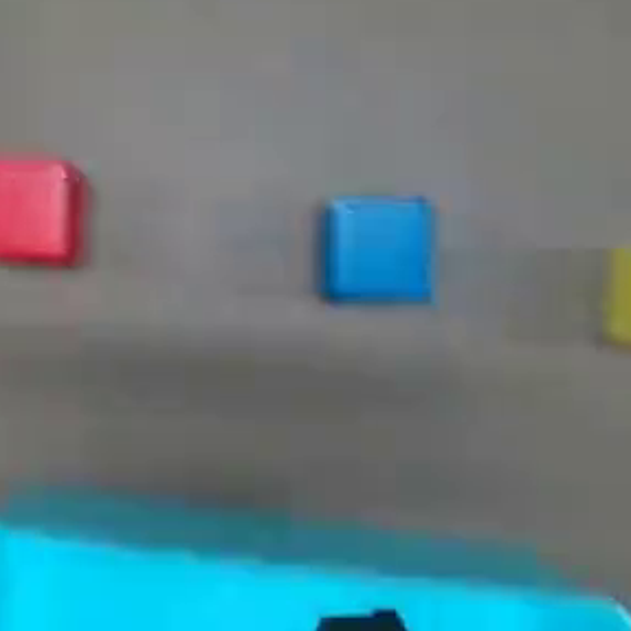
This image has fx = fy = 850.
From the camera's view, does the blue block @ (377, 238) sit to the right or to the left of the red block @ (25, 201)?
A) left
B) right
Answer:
B
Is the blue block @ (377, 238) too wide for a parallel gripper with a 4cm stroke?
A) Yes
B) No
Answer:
A
